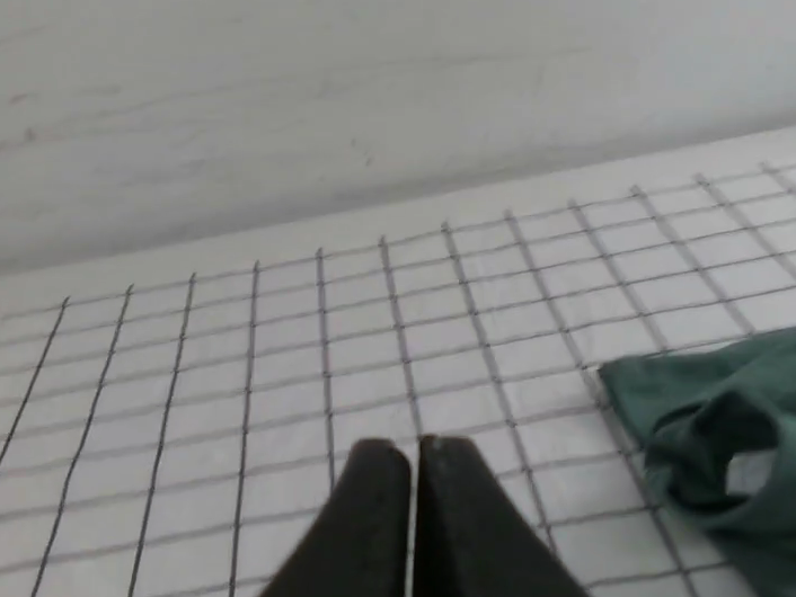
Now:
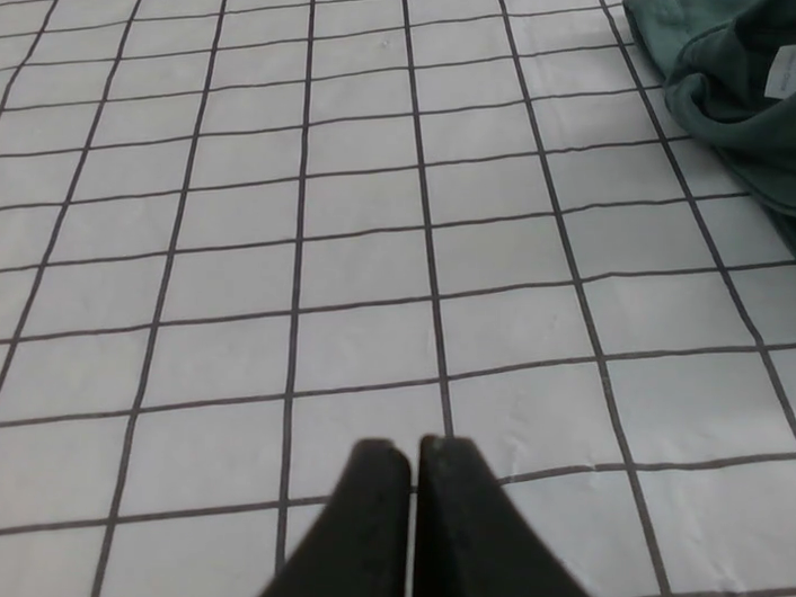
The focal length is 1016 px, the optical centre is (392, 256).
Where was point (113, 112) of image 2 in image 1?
[161, 503]
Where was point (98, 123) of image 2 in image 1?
[149, 516]
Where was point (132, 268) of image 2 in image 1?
out of view
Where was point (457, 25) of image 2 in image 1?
[455, 393]
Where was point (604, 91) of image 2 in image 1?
[592, 456]
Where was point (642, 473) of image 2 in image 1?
out of view
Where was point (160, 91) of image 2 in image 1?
[201, 478]
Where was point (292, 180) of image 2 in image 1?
hidden
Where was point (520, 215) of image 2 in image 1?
out of view
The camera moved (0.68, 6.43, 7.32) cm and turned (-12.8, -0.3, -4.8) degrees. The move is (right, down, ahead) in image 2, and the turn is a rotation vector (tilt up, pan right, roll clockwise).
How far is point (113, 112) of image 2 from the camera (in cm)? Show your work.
Same point in image 1: (161, 503)
Lens distortion: small
With the camera's turn undone = (161, 503) rotated by (12.8, 0.3, 4.8) degrees = (163, 252)
Parallax in y = 252 - 112 = 140 px
Pixels from centre = 252 - 256 = -4 px
Depth = (focal length * move down - pixels from centre * move ahead) / parallax = (1016 * 6.43 - (-4) * 7.32) / 140 = (6532.88 - (-29.28)) / 140 = 6562.16 / 140 = 46.9 cm
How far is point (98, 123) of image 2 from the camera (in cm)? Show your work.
Same point in image 1: (149, 516)
Lens distortion: small
With the camera's turn undone = (149, 516) rotated by (12.8, 0.3, 4.8) degrees = (151, 263)
Parallax in y = 263 - 123 = 140 px
Pixels from centre = 263 - 256 = 7 px
Depth = (focal length * move down - pixels from centre * move ahead) / parallax = (1016 * 6.43 - 7 * 7.32) / 140 = (6532.88 - 51.24) / 140 = 6481.64 / 140 = 46.3 cm
